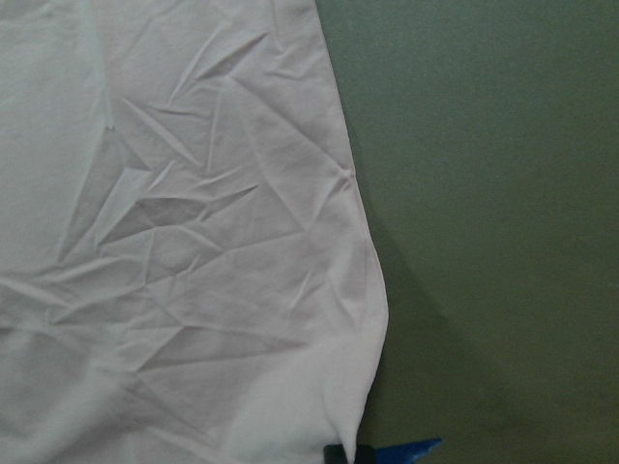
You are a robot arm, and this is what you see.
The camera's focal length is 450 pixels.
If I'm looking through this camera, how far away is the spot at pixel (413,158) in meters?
Its depth is about 0.208 meters.
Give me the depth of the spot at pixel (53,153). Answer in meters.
Estimated at 0.232 meters.
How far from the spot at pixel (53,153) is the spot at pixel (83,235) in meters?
Straight line: 0.047 meters.
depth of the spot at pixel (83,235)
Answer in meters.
About 0.228 meters.
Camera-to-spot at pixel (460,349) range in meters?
The depth is 0.201 meters.
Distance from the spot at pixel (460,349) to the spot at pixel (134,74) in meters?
About 0.207 meters apart.
